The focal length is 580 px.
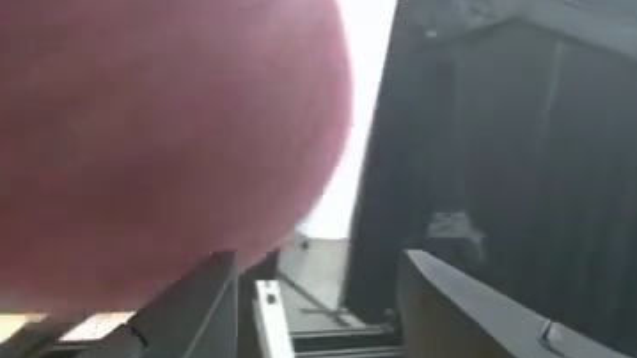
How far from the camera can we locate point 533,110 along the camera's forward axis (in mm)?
2219

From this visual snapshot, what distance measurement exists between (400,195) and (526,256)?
2.650 ft

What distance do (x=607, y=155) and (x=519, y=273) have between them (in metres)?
0.541

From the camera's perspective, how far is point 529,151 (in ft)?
7.276

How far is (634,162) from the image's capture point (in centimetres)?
187.3

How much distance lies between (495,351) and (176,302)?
4.2 centimetres

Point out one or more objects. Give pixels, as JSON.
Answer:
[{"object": "red hat", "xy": [18, 66]}]

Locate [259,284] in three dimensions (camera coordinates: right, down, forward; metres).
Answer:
(-0.056, 0.100, 0.539)

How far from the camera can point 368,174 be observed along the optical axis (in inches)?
123.58

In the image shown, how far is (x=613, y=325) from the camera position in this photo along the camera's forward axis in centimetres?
189.4

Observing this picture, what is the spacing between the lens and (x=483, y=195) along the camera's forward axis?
7.858 feet

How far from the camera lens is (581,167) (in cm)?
203.2

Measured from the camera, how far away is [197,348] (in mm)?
68

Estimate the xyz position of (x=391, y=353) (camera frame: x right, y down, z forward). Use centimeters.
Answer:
(7.9, 19.4, 64.5)

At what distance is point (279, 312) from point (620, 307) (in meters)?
1.684
